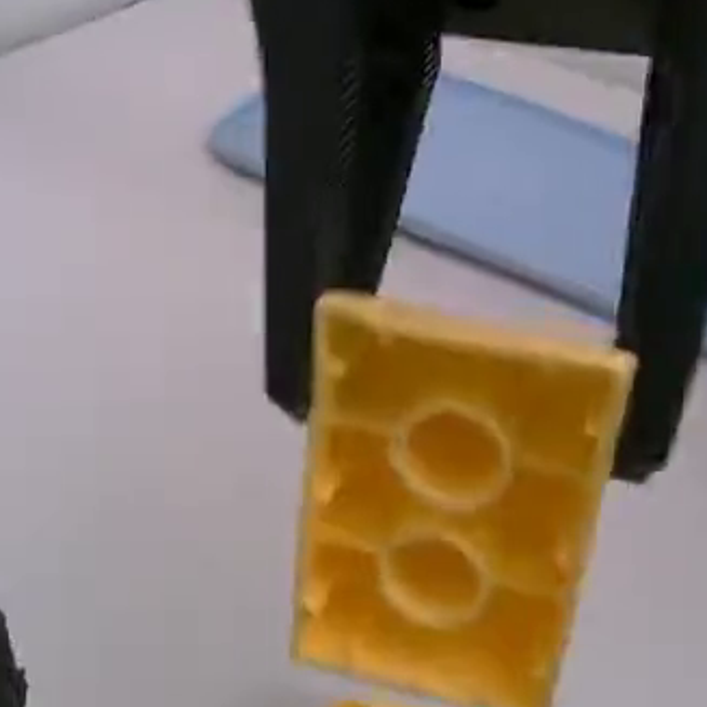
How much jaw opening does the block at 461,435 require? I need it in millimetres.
It's about 30 mm across.
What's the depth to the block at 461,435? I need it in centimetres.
Roughly 8.6 cm from the viewpoint.
